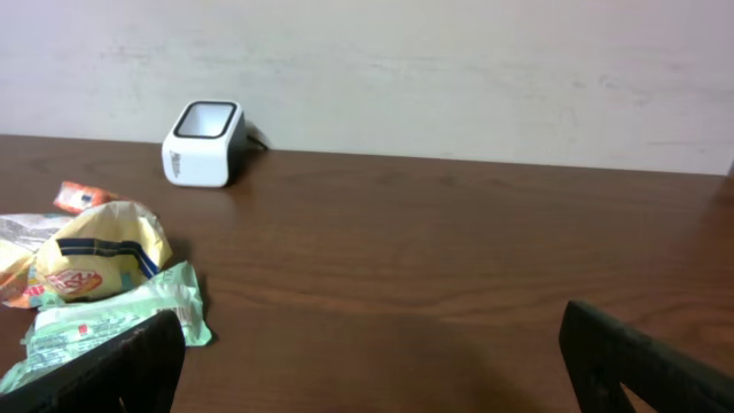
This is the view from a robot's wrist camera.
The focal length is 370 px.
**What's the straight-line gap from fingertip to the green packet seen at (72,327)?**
26.4 cm

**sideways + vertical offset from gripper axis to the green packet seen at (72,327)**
20.4 cm to the left and 11.3 cm down

